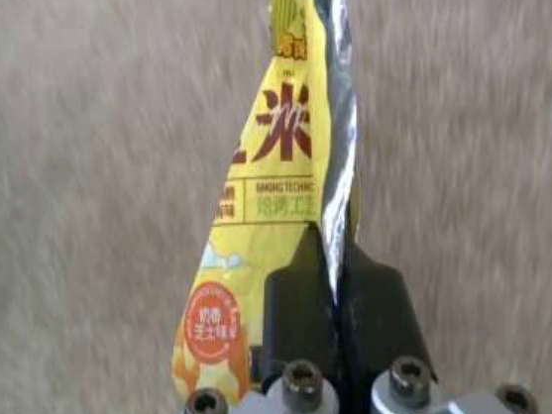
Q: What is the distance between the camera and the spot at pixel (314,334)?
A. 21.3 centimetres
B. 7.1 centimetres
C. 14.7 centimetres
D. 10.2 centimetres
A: D. 10.2 centimetres
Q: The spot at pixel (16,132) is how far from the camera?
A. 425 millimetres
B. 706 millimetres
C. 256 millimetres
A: C. 256 millimetres
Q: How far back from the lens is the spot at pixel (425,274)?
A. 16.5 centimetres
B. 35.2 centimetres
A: A. 16.5 centimetres
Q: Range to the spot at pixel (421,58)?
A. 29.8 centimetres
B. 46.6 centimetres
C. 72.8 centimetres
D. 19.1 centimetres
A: D. 19.1 centimetres
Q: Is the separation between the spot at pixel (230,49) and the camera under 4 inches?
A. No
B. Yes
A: A. No
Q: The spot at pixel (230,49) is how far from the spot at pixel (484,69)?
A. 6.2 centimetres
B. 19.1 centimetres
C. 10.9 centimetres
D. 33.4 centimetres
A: C. 10.9 centimetres
